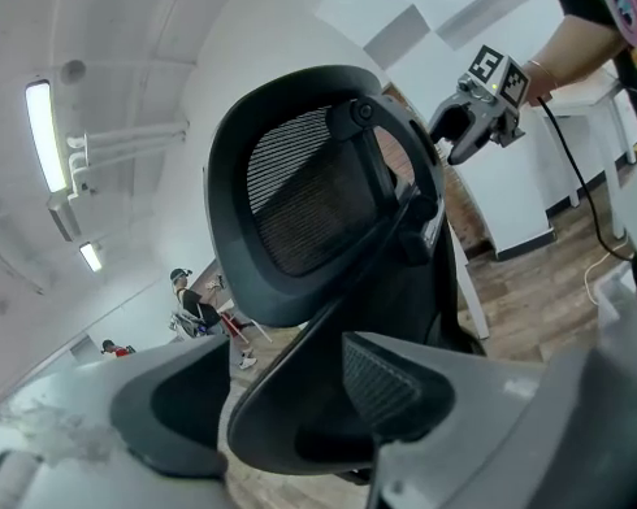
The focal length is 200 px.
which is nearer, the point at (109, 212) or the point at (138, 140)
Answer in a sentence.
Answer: In this photo, of the point at (109, 212) and the point at (138, 140), the one closer to the camera is the point at (138, 140).
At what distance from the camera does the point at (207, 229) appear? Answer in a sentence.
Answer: The distance from the camera to the point at (207, 229) is 2.35 meters.
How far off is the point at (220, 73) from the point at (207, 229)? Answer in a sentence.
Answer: Between the point at (207, 229) and the point at (220, 73), the distance is 1.88 meters.
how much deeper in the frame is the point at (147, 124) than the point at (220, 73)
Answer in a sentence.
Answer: The depth of the point at (147, 124) minus the depth of the point at (220, 73) comes out to 0.18 meters.
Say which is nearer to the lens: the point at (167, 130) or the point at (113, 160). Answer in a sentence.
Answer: Of the point at (167, 130) and the point at (113, 160), the shallower in depth is the point at (113, 160).
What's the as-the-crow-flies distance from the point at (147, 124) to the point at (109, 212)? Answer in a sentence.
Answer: In the real scene, the point at (147, 124) and the point at (109, 212) are separated by 1.61 meters, point to point.
